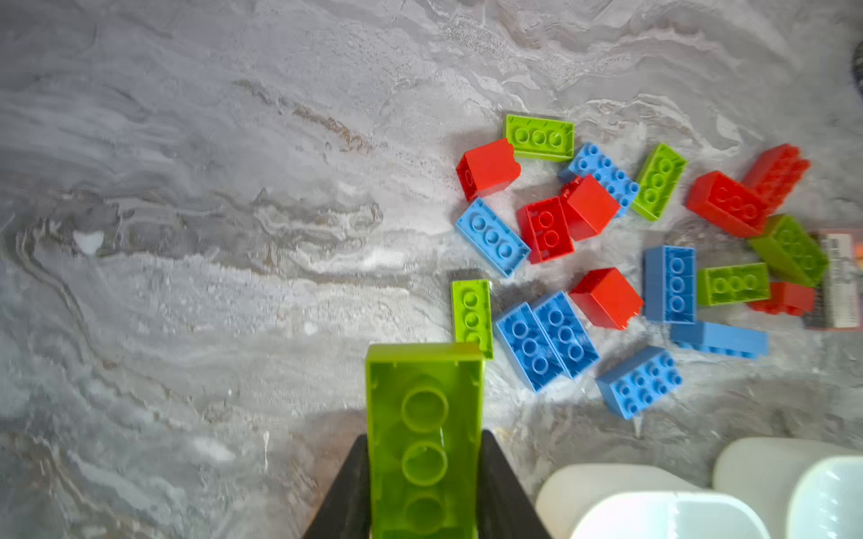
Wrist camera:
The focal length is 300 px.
With focus locked on the green brick near 424,380, does the blue brick near 499,244 sit behind the focus or in front of the focus? Answer: behind the focus
If they were matching objects, which would take up more pixels in this wrist-camera shot, the green brick near 424,380 or the blue brick near 499,244? Answer: the green brick
